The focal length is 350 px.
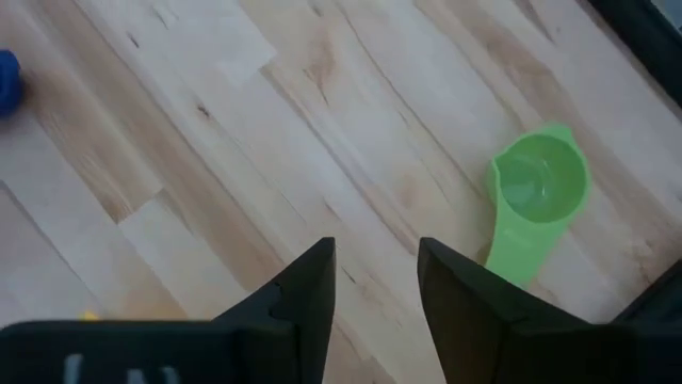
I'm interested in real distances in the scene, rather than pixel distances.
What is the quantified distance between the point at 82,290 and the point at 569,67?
1.339 ft

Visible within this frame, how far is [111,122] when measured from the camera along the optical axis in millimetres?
258

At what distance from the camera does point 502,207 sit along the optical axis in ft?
0.760

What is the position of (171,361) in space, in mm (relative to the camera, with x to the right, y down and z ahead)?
(-18, 17, 34)

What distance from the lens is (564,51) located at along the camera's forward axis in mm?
276

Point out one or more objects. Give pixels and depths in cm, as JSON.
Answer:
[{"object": "green cup", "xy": [536, 192], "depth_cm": 26.2}]

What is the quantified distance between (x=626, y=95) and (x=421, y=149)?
6.82 inches

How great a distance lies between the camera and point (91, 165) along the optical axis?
255 millimetres

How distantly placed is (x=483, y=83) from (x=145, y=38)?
265 millimetres

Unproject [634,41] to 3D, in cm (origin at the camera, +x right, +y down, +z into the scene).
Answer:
(22.8, -12.3, 27.3)

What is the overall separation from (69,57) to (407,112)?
262mm

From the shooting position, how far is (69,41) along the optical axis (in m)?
0.262

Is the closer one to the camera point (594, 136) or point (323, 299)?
point (323, 299)

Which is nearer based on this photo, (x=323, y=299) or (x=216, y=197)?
(x=323, y=299)

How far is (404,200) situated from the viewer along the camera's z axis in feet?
0.861

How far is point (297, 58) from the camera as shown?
26.8 cm

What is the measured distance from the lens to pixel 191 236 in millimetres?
254

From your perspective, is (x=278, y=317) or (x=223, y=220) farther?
(x=223, y=220)
